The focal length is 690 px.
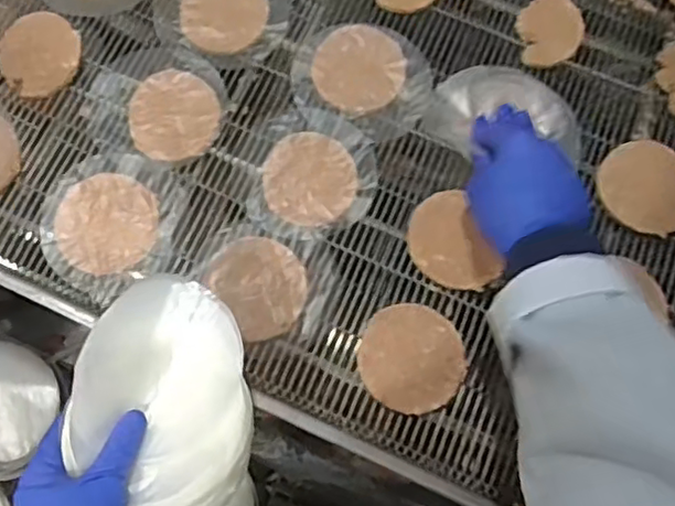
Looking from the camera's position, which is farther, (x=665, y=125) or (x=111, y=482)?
(x=665, y=125)

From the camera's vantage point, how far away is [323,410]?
55.5 centimetres

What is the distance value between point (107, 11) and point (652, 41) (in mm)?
514

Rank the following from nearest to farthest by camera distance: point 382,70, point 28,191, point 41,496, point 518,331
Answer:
point 41,496 < point 518,331 < point 28,191 < point 382,70

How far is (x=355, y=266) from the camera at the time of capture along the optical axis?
592mm

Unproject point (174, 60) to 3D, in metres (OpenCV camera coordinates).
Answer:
(-0.148, -0.175, 0.612)

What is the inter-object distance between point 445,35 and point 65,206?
0.392 meters

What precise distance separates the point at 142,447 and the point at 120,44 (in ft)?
1.192

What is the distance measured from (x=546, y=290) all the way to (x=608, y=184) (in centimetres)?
21.5

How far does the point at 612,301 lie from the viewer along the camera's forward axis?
457 mm

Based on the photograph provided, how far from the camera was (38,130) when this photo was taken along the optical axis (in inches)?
22.45

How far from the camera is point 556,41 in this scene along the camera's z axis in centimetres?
68.7

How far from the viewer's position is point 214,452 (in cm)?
42.6

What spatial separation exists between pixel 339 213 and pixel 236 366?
0.630ft

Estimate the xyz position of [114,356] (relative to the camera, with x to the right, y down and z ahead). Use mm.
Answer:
(-146, 68, 434)

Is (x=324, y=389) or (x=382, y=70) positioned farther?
(x=382, y=70)

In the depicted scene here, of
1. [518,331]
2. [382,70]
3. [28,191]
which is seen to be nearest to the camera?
[518,331]

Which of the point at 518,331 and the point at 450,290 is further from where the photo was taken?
the point at 450,290

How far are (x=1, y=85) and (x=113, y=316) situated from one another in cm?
28.3

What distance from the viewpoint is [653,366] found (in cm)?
40.9

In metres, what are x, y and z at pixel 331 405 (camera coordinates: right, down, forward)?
(-0.007, 0.122, 0.558)

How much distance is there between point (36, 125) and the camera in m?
0.572

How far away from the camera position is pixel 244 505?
2.436 feet
